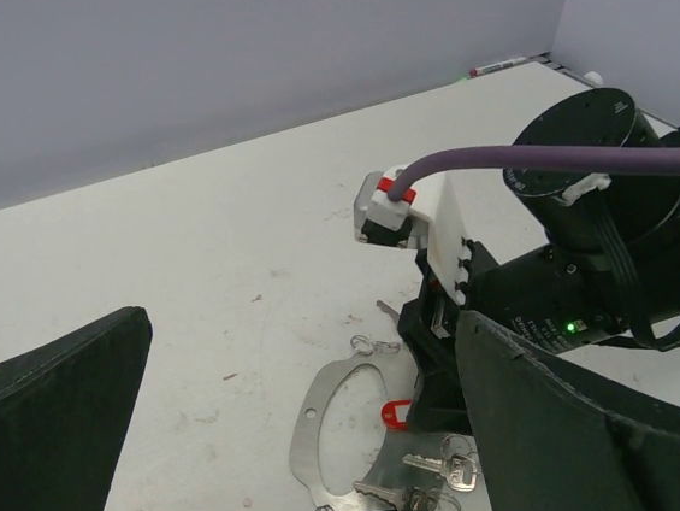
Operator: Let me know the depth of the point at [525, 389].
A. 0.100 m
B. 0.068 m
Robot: A.
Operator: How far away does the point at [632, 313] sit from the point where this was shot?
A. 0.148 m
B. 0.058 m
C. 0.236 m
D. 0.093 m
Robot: C.
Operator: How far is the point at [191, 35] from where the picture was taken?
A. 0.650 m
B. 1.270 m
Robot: A.
